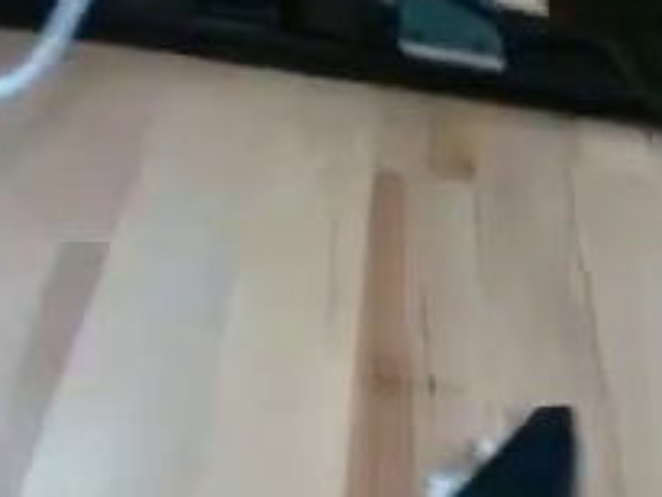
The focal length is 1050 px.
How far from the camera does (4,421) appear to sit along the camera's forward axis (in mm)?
348

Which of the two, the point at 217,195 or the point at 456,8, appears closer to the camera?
the point at 217,195

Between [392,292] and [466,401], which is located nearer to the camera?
[466,401]

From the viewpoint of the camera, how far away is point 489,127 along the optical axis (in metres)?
0.51

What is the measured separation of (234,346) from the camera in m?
0.38

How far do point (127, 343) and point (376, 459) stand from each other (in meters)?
0.10

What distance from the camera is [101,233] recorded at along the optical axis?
42.2cm

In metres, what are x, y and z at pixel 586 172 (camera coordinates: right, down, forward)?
(0.122, -0.037, 0.491)

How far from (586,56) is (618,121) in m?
0.04

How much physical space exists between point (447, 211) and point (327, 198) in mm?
51

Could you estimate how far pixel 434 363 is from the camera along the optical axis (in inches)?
15.05

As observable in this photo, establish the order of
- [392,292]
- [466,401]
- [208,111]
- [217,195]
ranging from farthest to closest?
[208,111], [217,195], [392,292], [466,401]

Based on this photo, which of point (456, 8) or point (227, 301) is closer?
point (227, 301)

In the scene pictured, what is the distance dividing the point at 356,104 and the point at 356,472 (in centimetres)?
22.3

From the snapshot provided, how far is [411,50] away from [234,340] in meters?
0.20

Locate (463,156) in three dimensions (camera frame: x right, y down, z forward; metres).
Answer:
(0.062, -0.043, 0.489)

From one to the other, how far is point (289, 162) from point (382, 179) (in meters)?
0.04

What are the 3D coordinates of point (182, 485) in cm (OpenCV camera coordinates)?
(-4.3, 7.2, 33.3)

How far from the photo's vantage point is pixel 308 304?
15.75 inches

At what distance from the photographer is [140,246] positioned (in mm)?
418

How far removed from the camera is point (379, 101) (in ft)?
1.70

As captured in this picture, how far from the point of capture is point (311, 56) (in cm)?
52.2

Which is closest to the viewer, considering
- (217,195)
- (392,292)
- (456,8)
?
(392,292)
